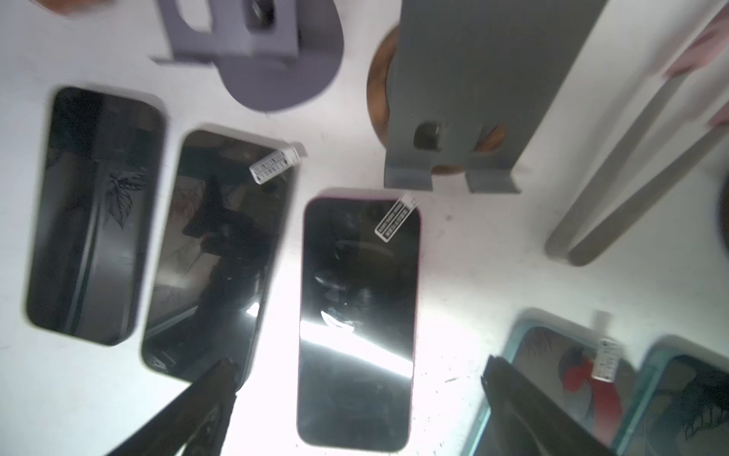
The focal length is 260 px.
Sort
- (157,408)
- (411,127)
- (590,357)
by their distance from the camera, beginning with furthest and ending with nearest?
(157,408)
(590,357)
(411,127)

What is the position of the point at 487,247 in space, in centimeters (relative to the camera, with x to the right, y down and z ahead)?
(7.8, 1.4, 16.1)

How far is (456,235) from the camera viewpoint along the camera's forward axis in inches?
6.38

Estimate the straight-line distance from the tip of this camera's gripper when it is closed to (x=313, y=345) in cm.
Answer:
8.2

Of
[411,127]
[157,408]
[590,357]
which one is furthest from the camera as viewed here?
[157,408]

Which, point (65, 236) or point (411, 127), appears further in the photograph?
point (65, 236)

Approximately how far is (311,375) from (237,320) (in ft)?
0.191

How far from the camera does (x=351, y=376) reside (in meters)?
0.166

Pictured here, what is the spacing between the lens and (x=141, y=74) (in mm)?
168

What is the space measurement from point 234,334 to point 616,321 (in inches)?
9.43

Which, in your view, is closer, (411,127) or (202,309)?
(411,127)

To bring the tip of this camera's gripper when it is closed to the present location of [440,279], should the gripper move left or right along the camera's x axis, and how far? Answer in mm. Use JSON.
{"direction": "right", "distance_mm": 50}

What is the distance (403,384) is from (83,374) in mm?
216

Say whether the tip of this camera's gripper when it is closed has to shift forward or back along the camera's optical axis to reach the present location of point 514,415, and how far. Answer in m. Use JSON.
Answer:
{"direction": "back", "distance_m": 0.017}

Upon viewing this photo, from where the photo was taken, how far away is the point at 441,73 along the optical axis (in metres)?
0.096

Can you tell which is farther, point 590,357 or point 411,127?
point 590,357

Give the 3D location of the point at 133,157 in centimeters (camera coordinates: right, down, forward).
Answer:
(-14.5, -3.9, 16.1)

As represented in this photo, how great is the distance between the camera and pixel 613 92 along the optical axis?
15.6 cm

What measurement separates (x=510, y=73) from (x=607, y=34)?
0.123 meters

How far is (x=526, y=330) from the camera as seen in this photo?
153 mm

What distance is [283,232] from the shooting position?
16.6cm

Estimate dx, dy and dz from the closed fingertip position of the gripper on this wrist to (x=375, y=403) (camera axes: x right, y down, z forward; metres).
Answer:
(0.009, 0.058, 0.071)

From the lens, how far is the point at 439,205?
0.162 m

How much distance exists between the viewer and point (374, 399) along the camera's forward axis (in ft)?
0.541

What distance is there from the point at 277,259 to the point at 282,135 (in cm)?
7.5

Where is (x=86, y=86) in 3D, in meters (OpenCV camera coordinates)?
(-0.183, -0.086, 0.169)

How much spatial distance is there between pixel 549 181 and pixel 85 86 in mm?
306
